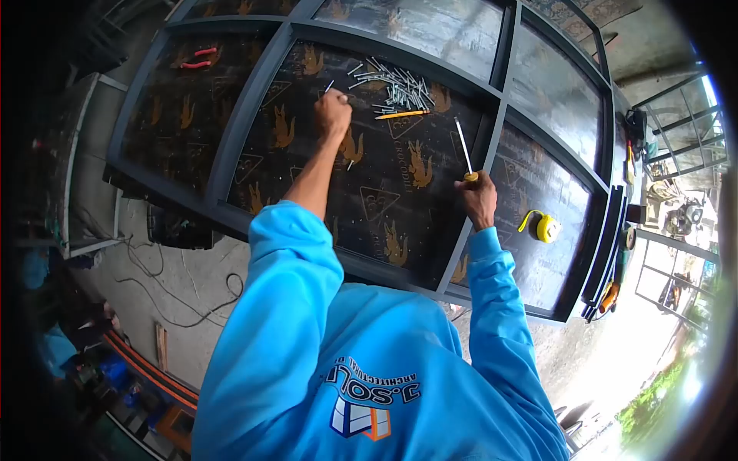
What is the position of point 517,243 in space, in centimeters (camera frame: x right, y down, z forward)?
(39.0, 4.6, 57.1)

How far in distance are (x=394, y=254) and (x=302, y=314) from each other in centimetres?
35.5

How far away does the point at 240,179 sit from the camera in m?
0.490

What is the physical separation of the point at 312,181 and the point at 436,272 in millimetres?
373

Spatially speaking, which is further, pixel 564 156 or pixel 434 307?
pixel 564 156

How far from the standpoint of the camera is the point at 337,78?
1.561 ft

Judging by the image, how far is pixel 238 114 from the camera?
0.430 m

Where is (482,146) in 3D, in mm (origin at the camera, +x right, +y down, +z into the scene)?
(263, -201, 525)

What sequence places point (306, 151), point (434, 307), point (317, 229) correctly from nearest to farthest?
1. point (317, 229)
2. point (434, 307)
3. point (306, 151)

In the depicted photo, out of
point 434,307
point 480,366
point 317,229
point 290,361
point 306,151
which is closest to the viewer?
point 290,361

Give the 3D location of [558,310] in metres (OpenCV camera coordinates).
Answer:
(0.648, 0.299, 0.615)

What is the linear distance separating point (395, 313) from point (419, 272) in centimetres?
21.0

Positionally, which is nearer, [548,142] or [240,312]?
[240,312]

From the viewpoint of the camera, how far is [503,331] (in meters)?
0.315

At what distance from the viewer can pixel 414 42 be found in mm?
472

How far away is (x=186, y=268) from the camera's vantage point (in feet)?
3.962

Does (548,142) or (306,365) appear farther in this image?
(548,142)

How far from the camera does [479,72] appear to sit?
499 millimetres

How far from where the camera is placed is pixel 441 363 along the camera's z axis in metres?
0.258

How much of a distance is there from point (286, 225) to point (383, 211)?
0.307 metres

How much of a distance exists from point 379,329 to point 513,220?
47.7cm

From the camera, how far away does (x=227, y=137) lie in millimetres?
433

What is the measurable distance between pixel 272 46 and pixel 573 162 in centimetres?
93.1
